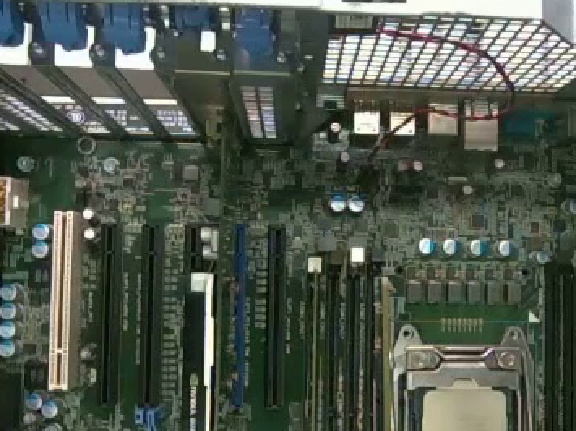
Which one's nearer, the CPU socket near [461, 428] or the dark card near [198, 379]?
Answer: the dark card
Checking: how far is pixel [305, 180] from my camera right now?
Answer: roughly 0.332 m
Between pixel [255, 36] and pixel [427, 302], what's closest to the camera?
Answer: pixel [255, 36]
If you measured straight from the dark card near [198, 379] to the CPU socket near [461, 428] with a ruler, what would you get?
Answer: roughly 0.140 m
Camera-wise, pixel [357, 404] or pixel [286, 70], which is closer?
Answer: pixel [286, 70]
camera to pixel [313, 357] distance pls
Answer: roughly 0.319 m
